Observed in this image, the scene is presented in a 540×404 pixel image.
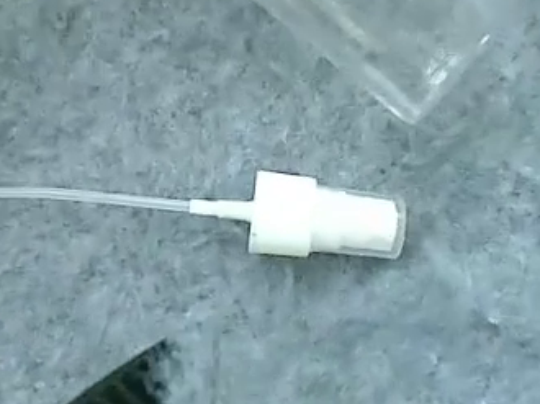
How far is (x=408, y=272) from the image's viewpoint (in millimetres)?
214

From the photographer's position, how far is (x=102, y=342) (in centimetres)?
21.9

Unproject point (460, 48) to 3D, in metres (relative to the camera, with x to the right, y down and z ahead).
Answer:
(0.052, -0.042, 0.209)

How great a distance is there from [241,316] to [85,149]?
67 millimetres

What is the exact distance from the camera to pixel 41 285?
218 millimetres

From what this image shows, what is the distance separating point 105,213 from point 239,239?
0.040m

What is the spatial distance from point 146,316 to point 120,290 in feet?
0.036

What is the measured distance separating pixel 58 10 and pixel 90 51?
0.015 metres

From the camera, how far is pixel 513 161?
0.690 feet

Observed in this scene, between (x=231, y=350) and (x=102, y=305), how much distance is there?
0.041 metres

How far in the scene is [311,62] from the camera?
21.0cm

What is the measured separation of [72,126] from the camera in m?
0.214

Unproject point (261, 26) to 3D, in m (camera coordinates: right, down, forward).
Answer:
(-0.003, -0.049, 0.210)

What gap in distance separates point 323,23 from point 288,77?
17 millimetres

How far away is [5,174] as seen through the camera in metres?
0.216

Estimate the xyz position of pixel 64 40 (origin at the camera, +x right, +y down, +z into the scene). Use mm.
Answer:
(-59, -47, 213)

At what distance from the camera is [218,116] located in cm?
21.3

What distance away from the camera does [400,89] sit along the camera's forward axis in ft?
0.689
